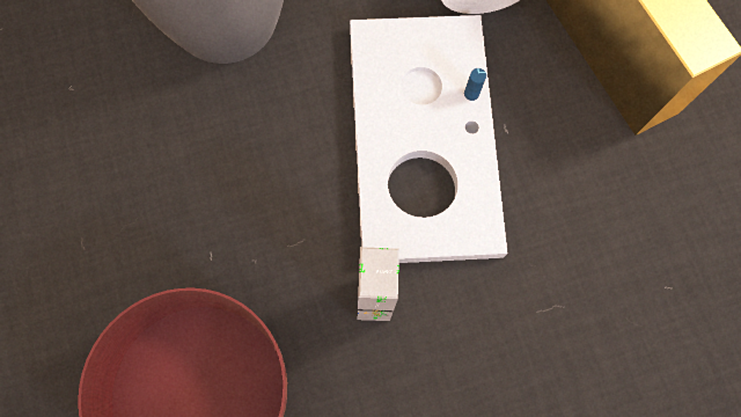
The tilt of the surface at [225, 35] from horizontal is 80 deg.
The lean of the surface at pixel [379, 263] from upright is 90 deg.
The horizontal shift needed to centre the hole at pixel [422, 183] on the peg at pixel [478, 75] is 5.7 centimetres.
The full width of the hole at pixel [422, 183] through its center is 3.6 centimetres.
